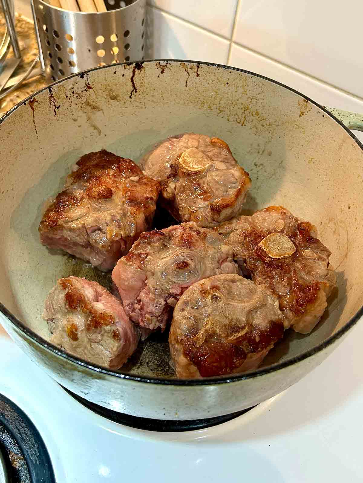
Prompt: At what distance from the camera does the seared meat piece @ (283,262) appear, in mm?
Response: Roughly 415 mm.

